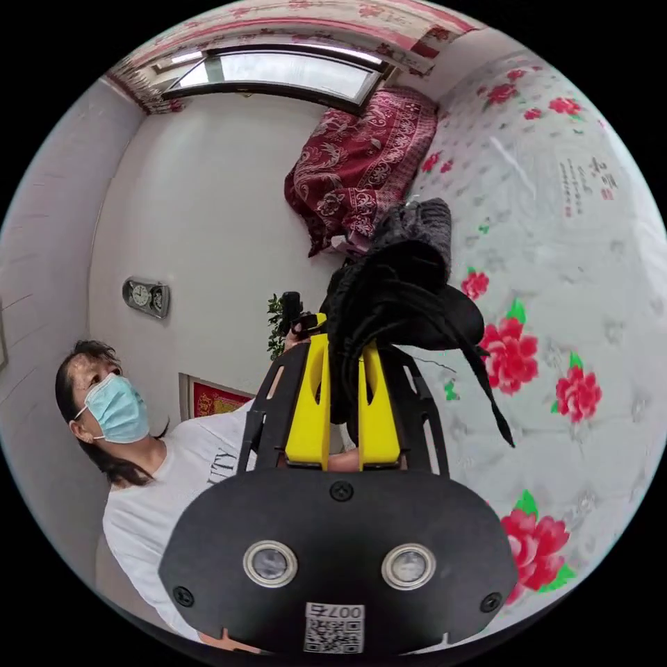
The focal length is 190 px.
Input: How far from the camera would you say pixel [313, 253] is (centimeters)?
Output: The camera is 144.7 centimeters from pixel [313, 253].
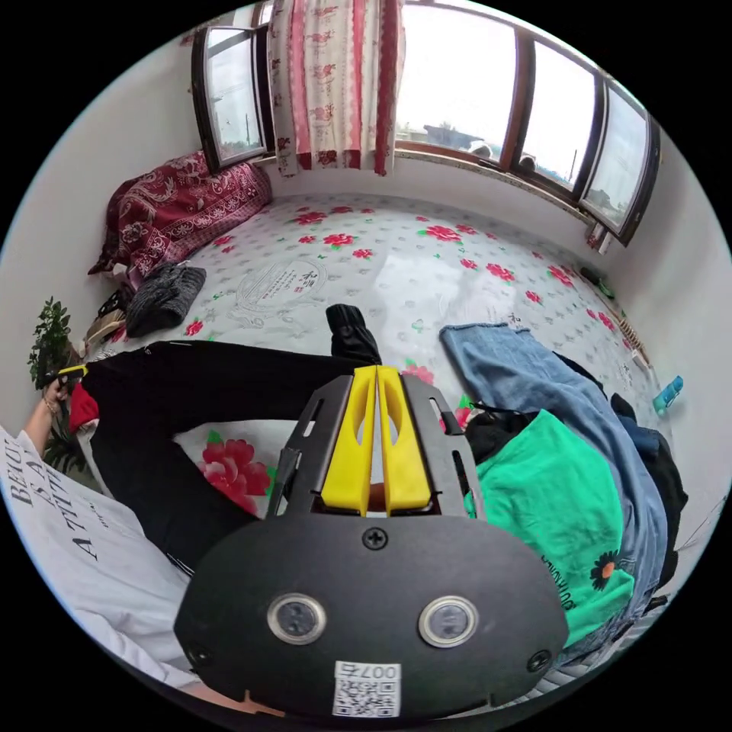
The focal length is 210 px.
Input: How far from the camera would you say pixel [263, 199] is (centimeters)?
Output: The camera is 131.0 centimeters from pixel [263, 199].
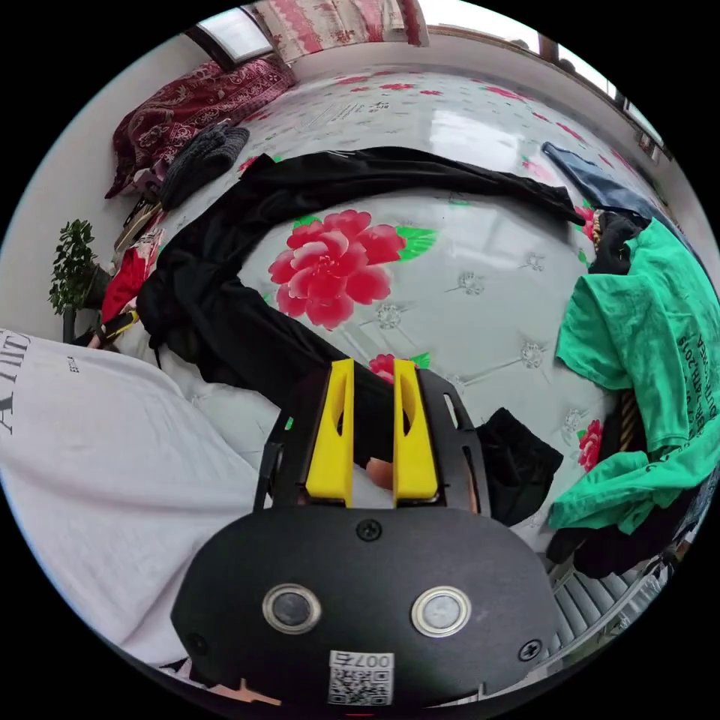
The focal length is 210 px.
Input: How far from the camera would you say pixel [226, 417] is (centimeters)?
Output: The camera is 31.6 centimeters from pixel [226, 417].
